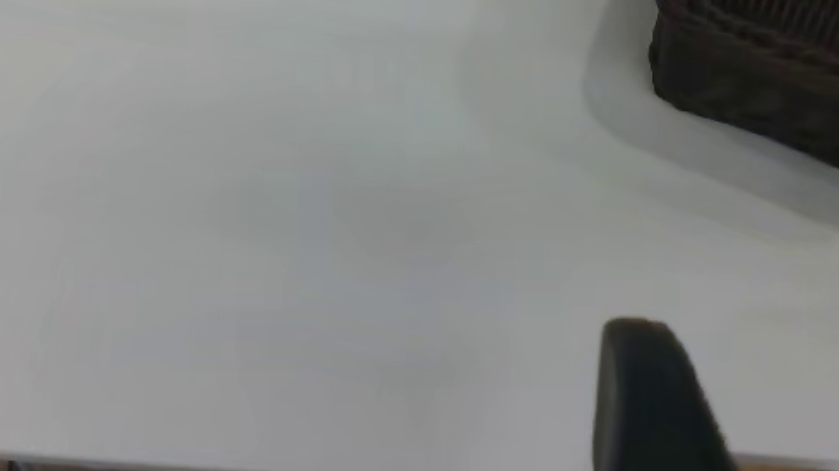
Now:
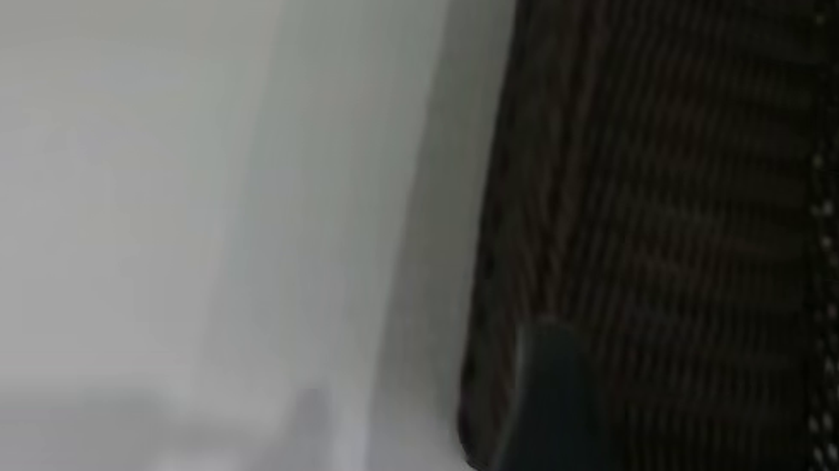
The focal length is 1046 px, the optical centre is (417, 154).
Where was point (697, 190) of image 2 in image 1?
out of view
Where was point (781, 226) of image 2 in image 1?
out of view
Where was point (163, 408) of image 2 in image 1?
[451, 32]
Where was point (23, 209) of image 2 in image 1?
out of view
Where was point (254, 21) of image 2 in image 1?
out of view
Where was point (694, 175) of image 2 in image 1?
out of view
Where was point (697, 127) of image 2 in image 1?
out of view
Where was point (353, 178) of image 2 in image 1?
out of view
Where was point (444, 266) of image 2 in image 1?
out of view
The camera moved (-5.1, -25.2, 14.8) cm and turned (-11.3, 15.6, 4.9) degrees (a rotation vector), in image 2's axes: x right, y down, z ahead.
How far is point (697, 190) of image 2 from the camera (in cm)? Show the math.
In image 1: out of view, so can't triangulate
Estimated depth ≈ 43.0 cm
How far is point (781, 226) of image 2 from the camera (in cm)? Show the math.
In image 1: out of view, so can't triangulate
Estimated depth ≈ 43.7 cm
